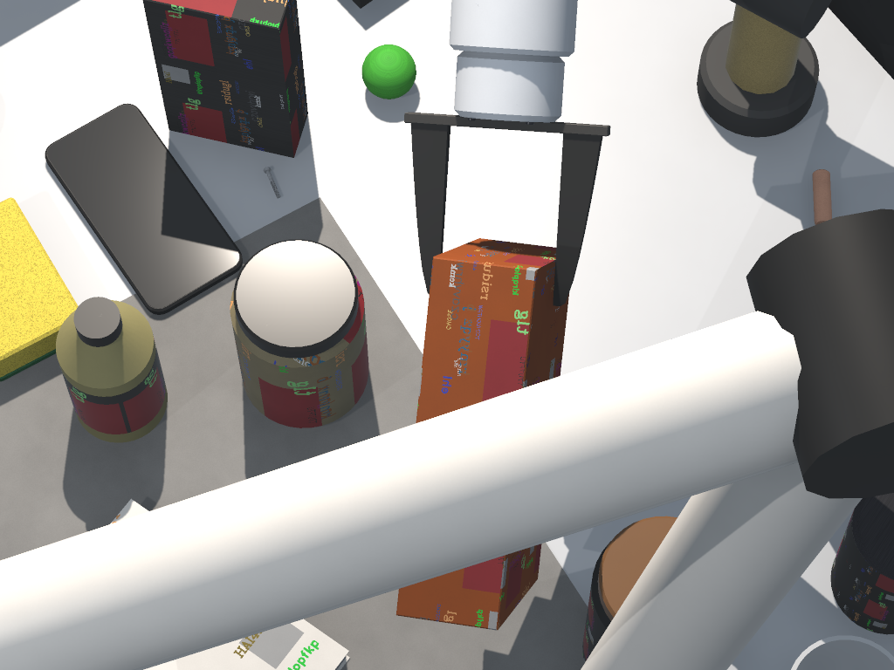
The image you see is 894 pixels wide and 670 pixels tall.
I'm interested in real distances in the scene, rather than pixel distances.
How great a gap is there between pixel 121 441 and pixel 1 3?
0.372 m

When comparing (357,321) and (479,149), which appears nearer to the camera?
(357,321)

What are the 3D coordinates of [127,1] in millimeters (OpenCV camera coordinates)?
(-238, -249, 1917)

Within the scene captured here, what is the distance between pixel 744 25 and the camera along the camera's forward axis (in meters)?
1.777

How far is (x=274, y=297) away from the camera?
65.75 inches

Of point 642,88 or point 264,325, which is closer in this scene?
point 264,325

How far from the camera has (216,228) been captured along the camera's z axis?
1826 mm

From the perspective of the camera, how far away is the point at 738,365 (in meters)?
1.011

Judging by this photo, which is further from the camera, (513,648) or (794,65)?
(794,65)

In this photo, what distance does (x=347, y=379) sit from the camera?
5.647 ft

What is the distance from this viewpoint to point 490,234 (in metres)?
1.834

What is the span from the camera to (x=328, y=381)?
1.703m

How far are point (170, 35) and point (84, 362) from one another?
0.779ft

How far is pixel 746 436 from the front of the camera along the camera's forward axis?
101.1 centimetres

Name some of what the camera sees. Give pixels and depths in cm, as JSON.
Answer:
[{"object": "jar", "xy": [300, 333], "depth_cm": 165.9}, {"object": "bottle", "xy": [112, 370], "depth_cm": 167.6}]

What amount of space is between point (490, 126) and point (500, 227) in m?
0.343

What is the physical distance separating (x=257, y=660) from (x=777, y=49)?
554 mm

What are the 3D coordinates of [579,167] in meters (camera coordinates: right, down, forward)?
(0.077, -0.097, 1.491)
